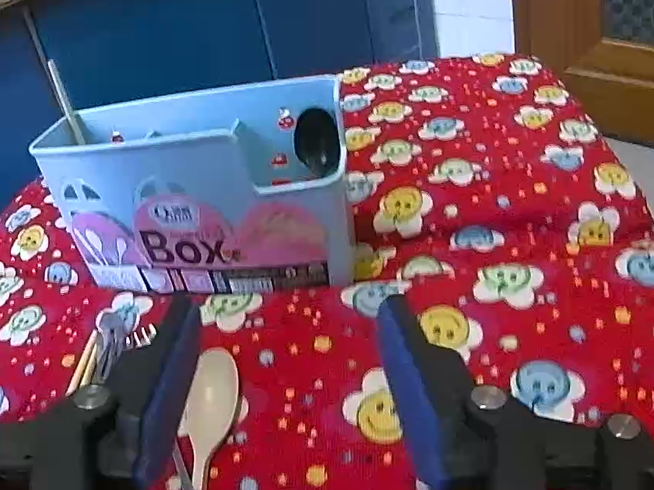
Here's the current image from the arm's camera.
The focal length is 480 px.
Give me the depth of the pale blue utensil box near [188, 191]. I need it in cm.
25.3 centimeters
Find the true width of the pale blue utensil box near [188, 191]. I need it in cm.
12.6 centimeters
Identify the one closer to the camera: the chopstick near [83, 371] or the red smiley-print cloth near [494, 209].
the chopstick
